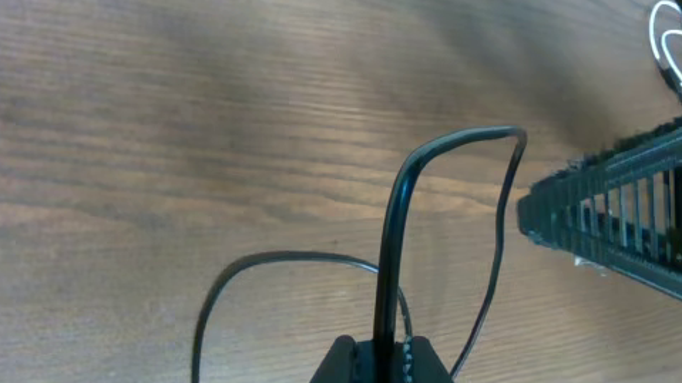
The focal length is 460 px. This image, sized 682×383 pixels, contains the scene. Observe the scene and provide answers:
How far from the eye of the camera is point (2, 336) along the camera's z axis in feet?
0.855

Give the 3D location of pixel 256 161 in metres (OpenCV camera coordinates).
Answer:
(-0.058, -0.021, 0.334)

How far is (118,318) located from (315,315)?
11.8cm

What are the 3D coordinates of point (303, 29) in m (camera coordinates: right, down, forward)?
(-0.029, -0.130, 0.378)

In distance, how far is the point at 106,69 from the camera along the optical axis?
0.318 m

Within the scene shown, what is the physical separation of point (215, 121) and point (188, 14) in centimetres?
8.4

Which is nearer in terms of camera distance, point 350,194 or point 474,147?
point 350,194

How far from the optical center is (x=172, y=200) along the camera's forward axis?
30.9 cm

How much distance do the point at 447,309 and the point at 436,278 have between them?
25 millimetres

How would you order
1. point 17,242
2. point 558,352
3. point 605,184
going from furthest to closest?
point 558,352, point 17,242, point 605,184

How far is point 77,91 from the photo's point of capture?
0.308 m

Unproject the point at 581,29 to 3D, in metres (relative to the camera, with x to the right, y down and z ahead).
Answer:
(0.273, -0.185, 0.503)

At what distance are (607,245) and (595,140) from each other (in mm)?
356

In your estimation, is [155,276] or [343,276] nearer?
[155,276]

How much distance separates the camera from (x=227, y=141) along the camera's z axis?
33.1 centimetres

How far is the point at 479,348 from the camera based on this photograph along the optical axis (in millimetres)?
350

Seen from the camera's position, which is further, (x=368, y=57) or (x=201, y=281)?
(x=368, y=57)

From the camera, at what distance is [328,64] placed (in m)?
0.376

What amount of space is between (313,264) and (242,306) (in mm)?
55

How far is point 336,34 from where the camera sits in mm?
387

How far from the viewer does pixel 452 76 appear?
0.418 m

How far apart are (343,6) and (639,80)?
0.370 m

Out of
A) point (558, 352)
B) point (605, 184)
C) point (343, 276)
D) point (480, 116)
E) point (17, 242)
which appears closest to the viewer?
point (605, 184)
